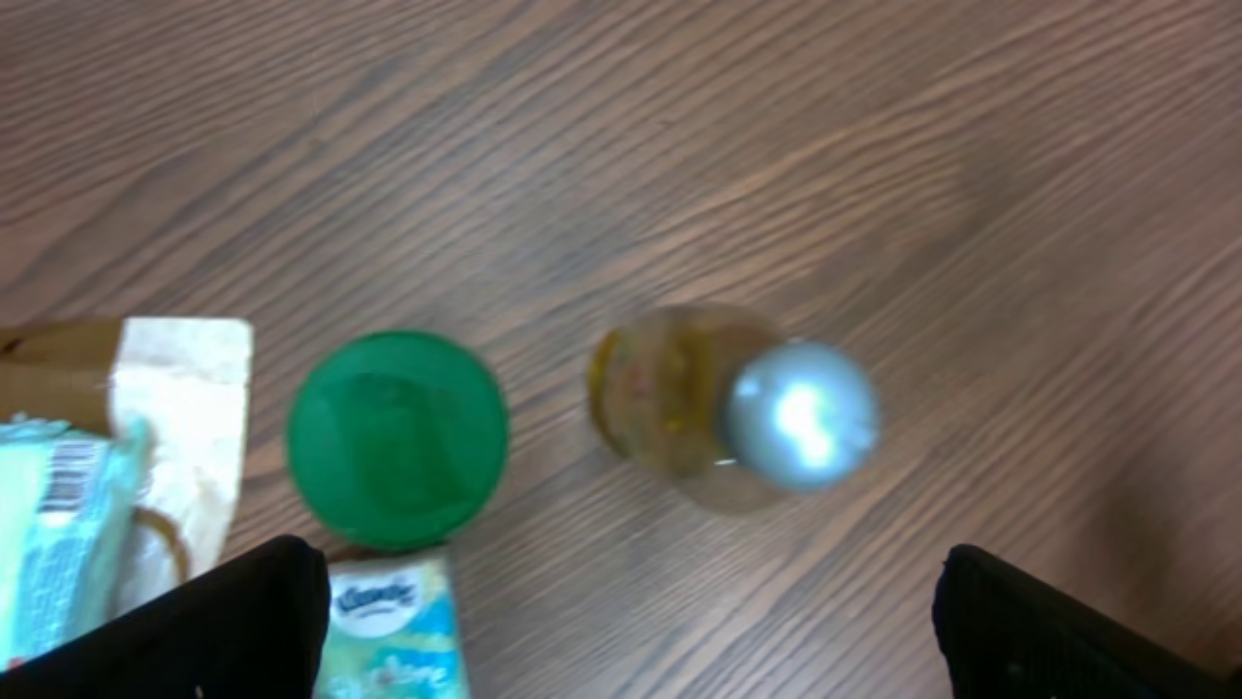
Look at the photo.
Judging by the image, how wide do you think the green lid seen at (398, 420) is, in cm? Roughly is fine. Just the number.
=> 6
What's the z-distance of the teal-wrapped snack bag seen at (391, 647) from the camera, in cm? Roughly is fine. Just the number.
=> 24
